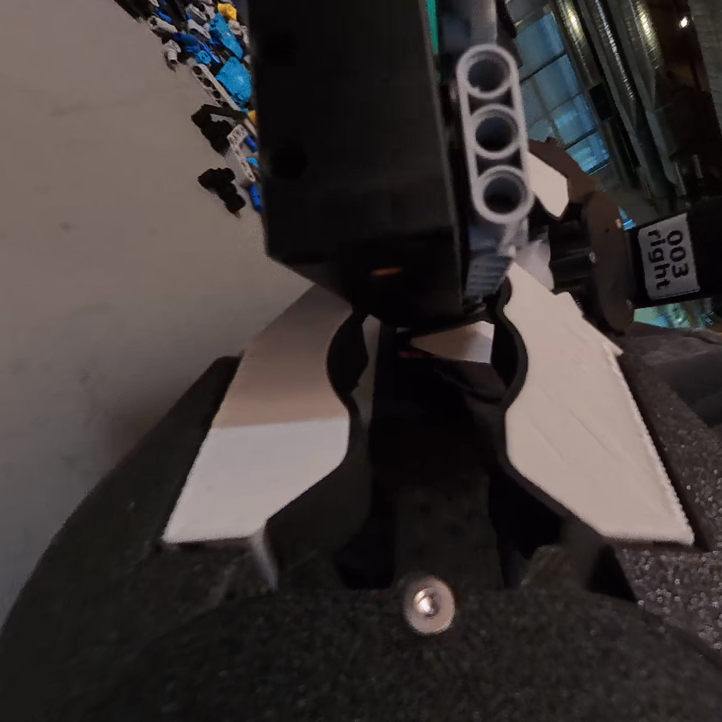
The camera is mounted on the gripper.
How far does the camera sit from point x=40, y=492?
137 mm

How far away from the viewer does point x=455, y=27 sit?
61 mm

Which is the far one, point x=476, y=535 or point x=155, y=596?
point x=476, y=535

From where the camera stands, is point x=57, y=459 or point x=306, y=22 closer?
point x=306, y=22

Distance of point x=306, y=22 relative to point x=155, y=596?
74 mm

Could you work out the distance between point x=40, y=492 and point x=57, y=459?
9 mm

